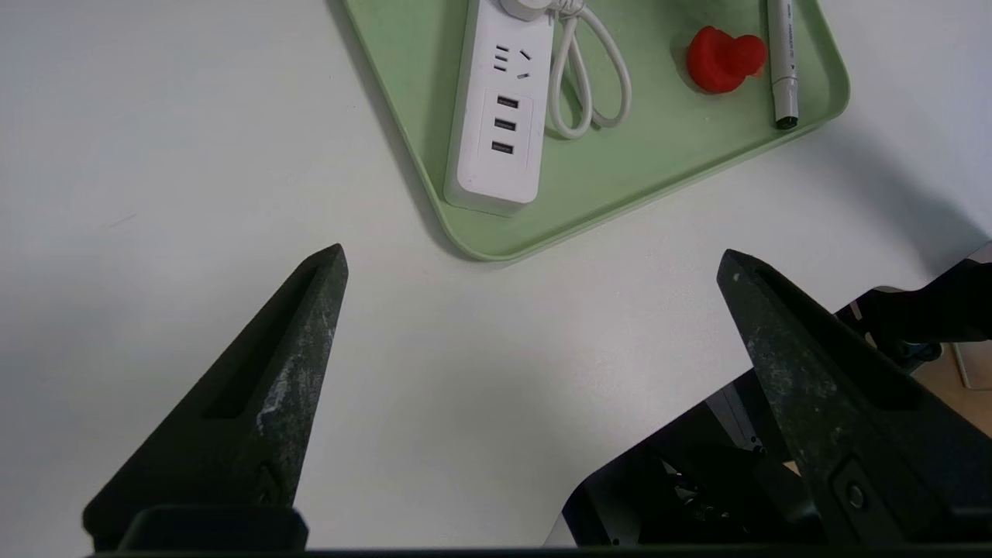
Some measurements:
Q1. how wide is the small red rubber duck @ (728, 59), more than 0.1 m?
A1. No

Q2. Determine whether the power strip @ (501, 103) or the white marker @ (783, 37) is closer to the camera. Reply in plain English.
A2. Checking the power strip @ (501, 103) against the white marker @ (783, 37), the one with less depth is the power strip.

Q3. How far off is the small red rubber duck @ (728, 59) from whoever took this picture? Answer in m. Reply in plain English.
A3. The small red rubber duck @ (728, 59) appears at a camera distance of 0.348 m.

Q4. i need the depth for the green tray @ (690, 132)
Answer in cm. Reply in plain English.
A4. Looking through the camera, the green tray @ (690, 132) is about 36.3 cm away.

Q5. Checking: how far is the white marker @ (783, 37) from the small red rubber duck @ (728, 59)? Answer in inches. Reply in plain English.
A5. The actual distance between the white marker @ (783, 37) and the small red rubber duck @ (728, 59) is close to 3.4 in.

